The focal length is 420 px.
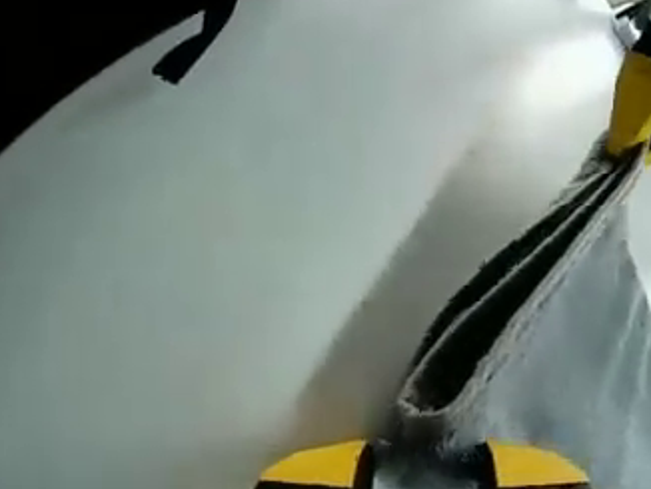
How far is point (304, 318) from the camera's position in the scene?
0.12m

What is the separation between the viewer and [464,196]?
17.3 cm

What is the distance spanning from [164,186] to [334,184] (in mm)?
57

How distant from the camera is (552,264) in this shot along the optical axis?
12.3 cm

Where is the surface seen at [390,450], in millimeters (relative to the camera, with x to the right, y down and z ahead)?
(18, 65, 122)

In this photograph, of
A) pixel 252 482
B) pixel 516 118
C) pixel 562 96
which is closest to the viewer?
pixel 252 482

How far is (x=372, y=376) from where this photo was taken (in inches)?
5.06

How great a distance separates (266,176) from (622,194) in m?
0.13

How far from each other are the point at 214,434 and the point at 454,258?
110 mm

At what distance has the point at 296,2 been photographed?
0.507 ft

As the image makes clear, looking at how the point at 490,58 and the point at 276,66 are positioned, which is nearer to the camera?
the point at 276,66

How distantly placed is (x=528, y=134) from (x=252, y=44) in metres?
0.17

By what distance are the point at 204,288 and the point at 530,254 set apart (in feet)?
0.34

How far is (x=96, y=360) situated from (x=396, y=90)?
14.9 cm

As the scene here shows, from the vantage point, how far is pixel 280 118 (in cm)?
13.7

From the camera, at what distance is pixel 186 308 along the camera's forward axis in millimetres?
107

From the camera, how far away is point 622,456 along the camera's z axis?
6.60 inches

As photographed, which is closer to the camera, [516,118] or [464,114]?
[464,114]

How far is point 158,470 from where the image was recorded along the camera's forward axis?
9.1 centimetres

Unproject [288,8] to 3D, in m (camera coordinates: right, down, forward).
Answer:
(-0.019, -0.094, 0.151)

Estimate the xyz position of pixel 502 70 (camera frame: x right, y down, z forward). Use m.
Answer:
(0.103, -0.108, 0.226)

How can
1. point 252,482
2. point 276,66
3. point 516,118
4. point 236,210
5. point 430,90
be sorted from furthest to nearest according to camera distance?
point 516,118 > point 430,90 > point 276,66 > point 236,210 > point 252,482
